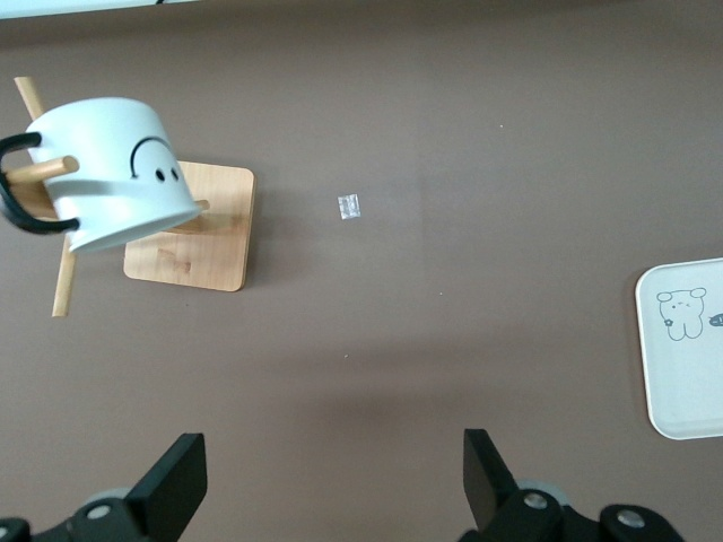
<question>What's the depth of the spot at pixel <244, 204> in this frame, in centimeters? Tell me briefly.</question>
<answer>Close to 56.3 cm.</answer>
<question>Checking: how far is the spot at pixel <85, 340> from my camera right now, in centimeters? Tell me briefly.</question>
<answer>Roughly 58.4 cm.</answer>
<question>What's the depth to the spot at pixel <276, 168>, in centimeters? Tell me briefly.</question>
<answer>Its depth is about 56.6 cm.</answer>
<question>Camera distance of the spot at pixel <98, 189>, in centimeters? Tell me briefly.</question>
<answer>Roughly 29.2 cm from the viewpoint.</answer>
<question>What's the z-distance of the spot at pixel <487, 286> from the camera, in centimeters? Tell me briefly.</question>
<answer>I'd estimate 55.3 cm.</answer>
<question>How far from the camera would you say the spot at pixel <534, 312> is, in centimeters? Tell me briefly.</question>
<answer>Around 55.0 cm.</answer>
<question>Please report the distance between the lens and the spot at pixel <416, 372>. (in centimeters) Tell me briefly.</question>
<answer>It's 55.9 cm away.</answer>
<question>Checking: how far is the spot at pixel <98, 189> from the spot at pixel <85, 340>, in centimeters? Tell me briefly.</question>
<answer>It's about 38.1 cm.</answer>
